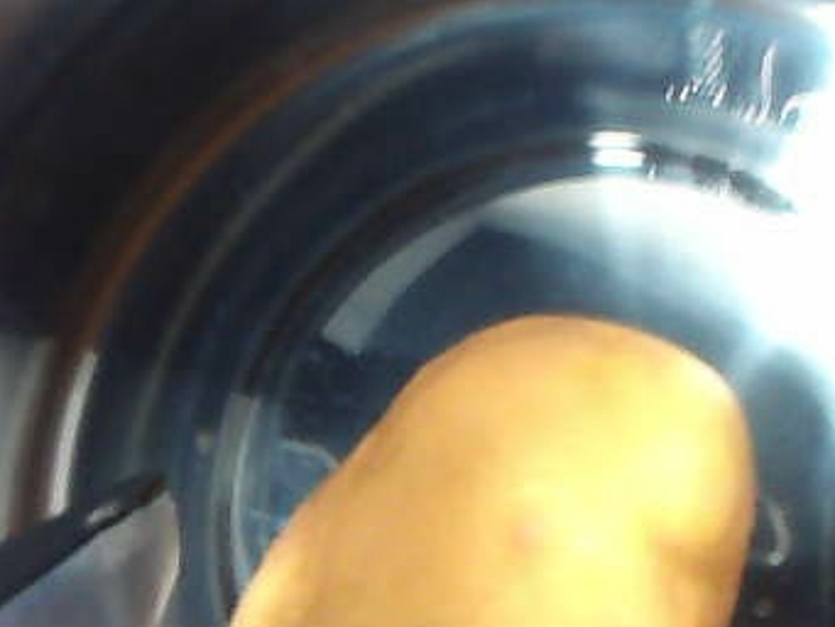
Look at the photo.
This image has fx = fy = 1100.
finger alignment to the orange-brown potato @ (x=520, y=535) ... 0.5 cm left, 0.2 cm down.
